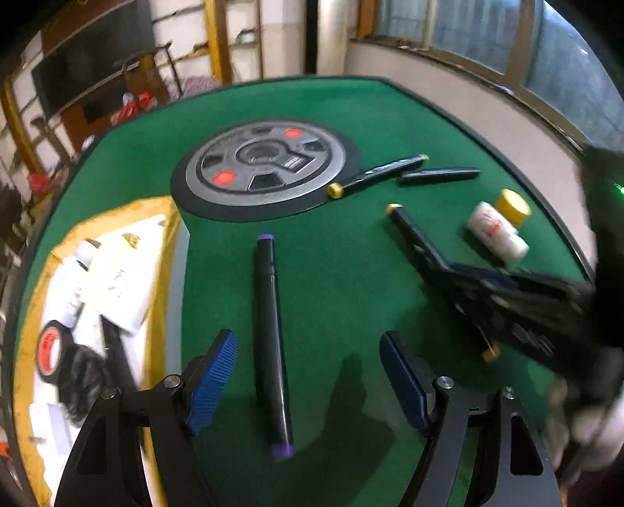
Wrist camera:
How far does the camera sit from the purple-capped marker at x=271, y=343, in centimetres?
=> 13.5 centimetres
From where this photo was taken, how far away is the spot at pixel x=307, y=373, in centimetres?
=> 13.6 centimetres
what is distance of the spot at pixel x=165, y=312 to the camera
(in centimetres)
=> 12.4 centimetres
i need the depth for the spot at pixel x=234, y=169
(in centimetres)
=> 24.4 centimetres
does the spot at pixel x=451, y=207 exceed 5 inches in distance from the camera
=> Yes
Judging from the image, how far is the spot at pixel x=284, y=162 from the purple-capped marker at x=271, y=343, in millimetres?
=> 202 millimetres
